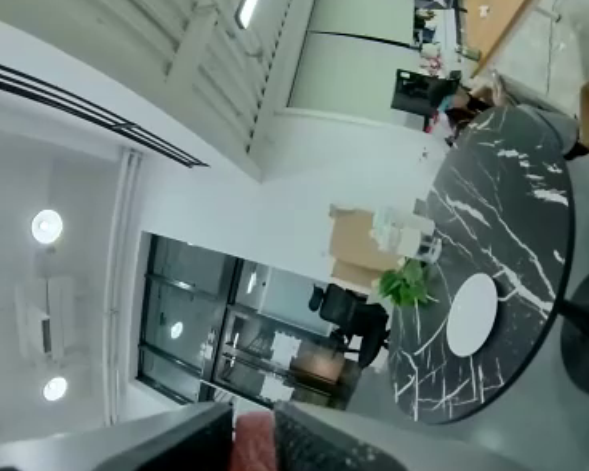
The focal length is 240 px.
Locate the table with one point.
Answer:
(524, 223)

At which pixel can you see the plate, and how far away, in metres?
(474, 316), 0.393 metres

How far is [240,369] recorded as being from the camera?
12.876 feet

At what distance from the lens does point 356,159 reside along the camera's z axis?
3.55 meters

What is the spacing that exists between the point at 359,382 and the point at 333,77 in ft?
16.45

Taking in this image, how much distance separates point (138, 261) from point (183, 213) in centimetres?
140.4

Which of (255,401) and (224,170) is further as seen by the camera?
(255,401)

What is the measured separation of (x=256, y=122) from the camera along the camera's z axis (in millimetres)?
3756

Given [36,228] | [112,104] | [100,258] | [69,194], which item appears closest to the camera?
[112,104]

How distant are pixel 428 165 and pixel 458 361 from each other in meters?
3.55

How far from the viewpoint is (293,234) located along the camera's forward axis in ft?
11.87

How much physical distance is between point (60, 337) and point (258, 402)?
408.8 cm

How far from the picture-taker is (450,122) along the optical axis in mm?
1538

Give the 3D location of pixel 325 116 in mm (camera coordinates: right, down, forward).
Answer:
(496, -1795, 3642)

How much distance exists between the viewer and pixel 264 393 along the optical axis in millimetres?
3831

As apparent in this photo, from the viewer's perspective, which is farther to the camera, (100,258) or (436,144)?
(100,258)

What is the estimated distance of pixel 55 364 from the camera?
2836 mm

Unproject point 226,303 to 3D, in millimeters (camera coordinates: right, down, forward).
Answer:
(-1166, 1165, 3959)

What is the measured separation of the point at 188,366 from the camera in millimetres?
4171
